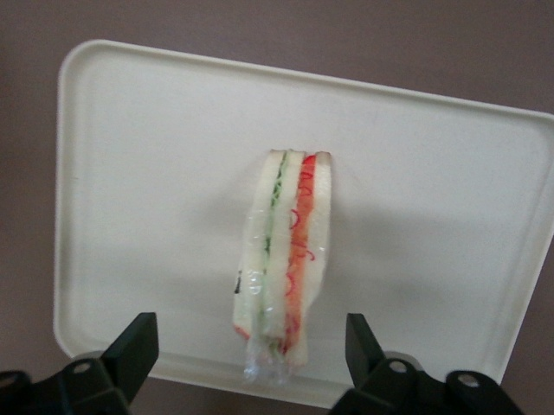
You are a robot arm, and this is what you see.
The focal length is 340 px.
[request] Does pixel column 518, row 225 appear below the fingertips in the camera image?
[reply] No
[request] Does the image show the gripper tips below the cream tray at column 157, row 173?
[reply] Yes
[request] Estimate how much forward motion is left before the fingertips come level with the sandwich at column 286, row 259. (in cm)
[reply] 4 centimetres
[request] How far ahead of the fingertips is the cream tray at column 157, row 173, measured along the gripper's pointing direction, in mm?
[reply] 114 millimetres
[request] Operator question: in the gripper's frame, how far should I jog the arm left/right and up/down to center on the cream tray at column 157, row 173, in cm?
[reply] Left by 8 centimetres; up by 7 centimetres
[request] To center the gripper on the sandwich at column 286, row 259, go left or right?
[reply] Right
